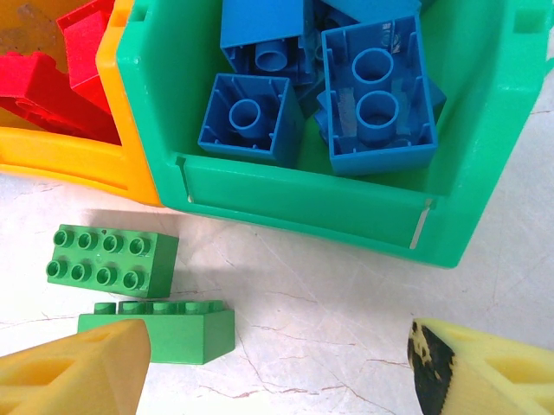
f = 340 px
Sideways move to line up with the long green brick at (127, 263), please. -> left: 7.3 cm
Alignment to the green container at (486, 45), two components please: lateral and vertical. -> right: 5.8 cm / up: 7.2 cm
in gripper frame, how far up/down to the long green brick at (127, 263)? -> down: 2.5 cm
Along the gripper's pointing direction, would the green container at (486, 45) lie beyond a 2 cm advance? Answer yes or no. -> yes
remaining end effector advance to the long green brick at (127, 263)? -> about 6.9 cm
